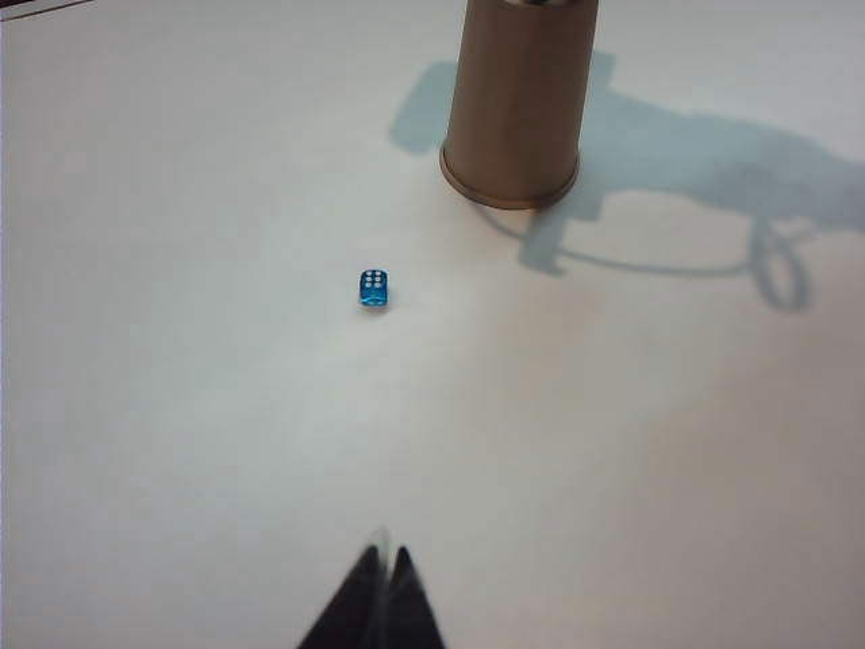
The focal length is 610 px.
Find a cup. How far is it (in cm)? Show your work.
Pixel: (516, 108)
Edges: (454, 92), (582, 108)
Size in pixels = sqrt((582 - 454)^2 + (108 - 92)^2) = 129 px
Physical size: about 5.8 cm
Depth = focal length * physical size / size in pixels = 610 * 5.8 / 129 = 27.4 cm
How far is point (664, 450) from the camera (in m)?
0.23
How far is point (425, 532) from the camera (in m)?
0.21
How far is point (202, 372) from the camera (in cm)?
24.6
